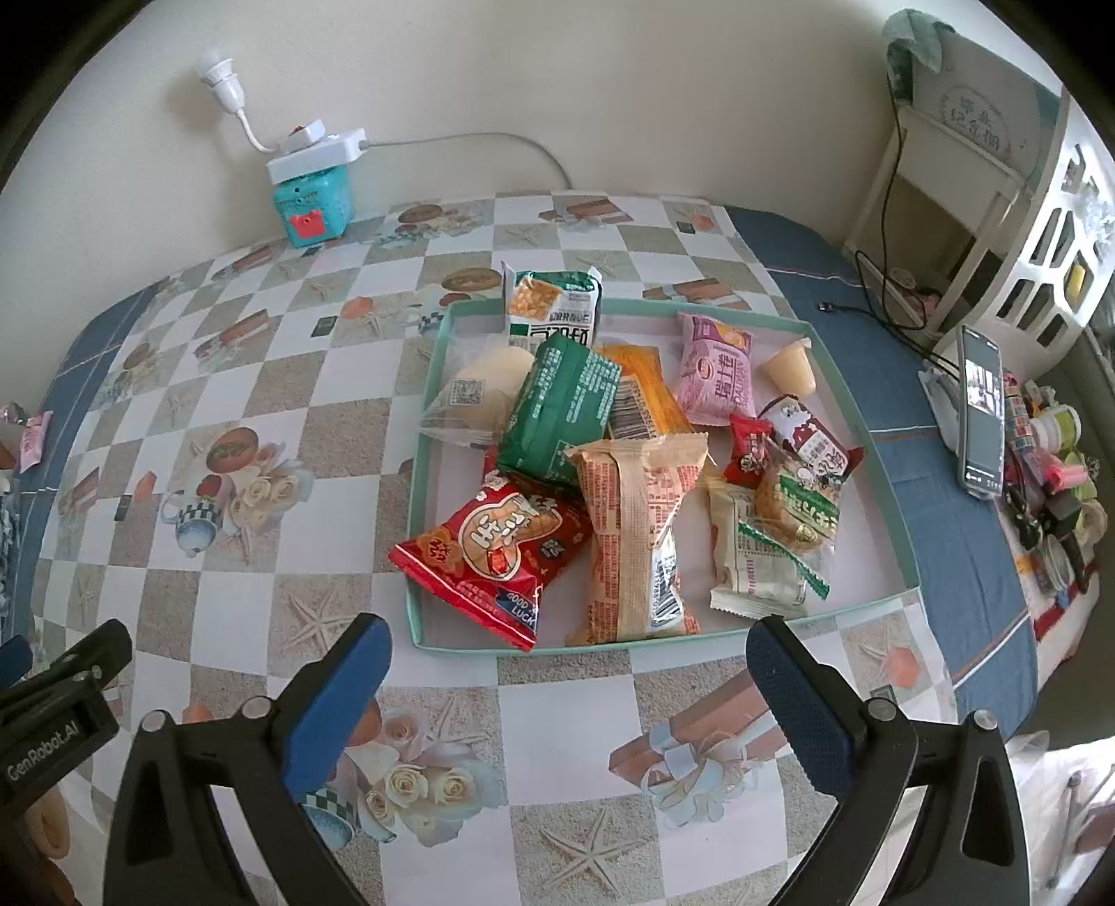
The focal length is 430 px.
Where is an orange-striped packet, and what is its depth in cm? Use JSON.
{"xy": [638, 537], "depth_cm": 17.2}
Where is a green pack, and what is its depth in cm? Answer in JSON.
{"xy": [565, 412], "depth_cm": 20.0}
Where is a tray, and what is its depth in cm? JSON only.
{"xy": [900, 551], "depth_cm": 21.6}
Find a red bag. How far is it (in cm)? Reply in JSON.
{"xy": [495, 551], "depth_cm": 17.8}
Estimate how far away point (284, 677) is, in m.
0.181
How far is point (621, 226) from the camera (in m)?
0.404
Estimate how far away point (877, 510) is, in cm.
23.9
